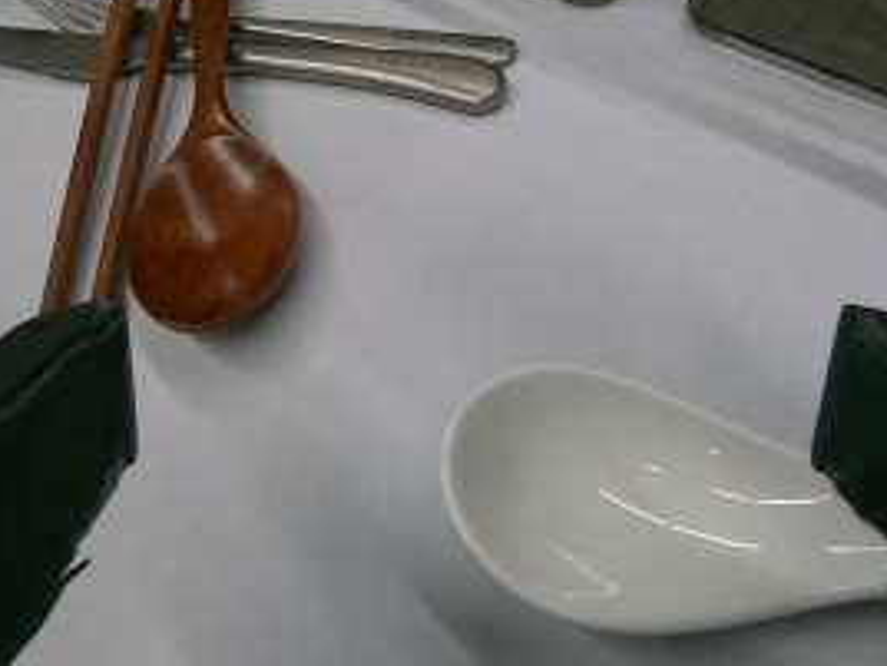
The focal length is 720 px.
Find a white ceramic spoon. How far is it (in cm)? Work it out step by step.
Position in the image: (660, 525)
Endpoints: (448, 440), (847, 600)
Apparent span = sqrt((847 - 448)^2 + (600 - 440)^2) = 430 px
Real span ≈ 6.3 cm
Distance = focal length * real span / apparent span = 720 * 6.3 / 430 = 10.5 cm
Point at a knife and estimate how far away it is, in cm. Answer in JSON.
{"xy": [461, 84], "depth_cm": 20.1}
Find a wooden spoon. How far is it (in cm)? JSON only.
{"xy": [213, 243], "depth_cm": 16.5}
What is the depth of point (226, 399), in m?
0.15
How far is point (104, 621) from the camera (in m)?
0.13
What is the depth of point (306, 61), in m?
0.22
